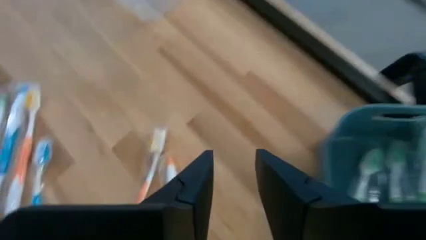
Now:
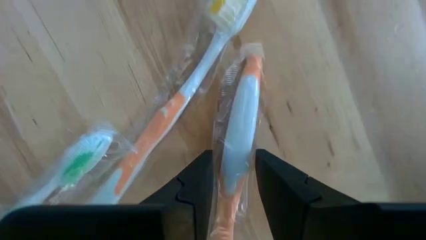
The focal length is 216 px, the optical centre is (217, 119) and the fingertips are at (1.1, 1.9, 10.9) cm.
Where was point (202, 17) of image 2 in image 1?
[147, 151]
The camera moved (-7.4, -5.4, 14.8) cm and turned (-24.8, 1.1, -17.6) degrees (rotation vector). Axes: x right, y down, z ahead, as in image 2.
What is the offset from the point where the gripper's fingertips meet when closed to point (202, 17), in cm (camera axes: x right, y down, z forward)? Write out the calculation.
Same point in image 1: (147, 151)
Lens distortion: small
With the camera's turn undone = (147, 151) rotated by (24.8, -1.1, 17.6) degrees = (147, 32)
Parallax in x = 147 - 202 = -55 px
Pixels from centre = 147 - 217 = -70 px
Depth = (focal length * move right - pixels from centre * move ahead) / parallax = (216 * (-7.4) - (-70) * 14.8) / (-55) = (-1598.4 - (-1036)) / (-55) = -562.4 / (-55) = 10.2 cm
Right of the camera = (x - centre x) * depth / focal length = (202 - 217) * 10.2 / 216 = -0.7 cm
Down from the camera = (y - centre y) * depth / focal length = (17 - 119) * 10.2 / 216 = -4.8 cm
Offset = (right, down, depth) - fingertips = (-0.7, -4.8, 10.2) - (1.1, 1.9, 10.9) = (-1.8, -6.7, -0.7) cm
Is that point where the fingertips would close? no
